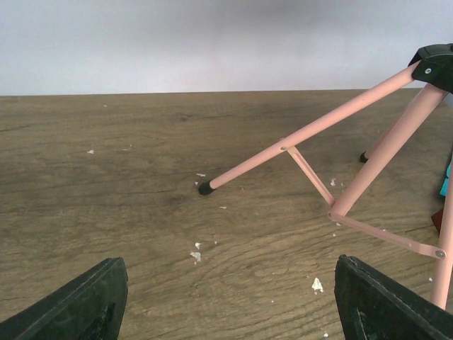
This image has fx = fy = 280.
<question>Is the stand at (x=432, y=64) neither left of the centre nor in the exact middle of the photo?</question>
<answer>Yes</answer>
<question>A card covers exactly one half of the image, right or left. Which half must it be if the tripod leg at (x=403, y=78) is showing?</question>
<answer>Left</answer>
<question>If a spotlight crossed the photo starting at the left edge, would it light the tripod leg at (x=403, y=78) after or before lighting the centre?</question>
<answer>After</answer>
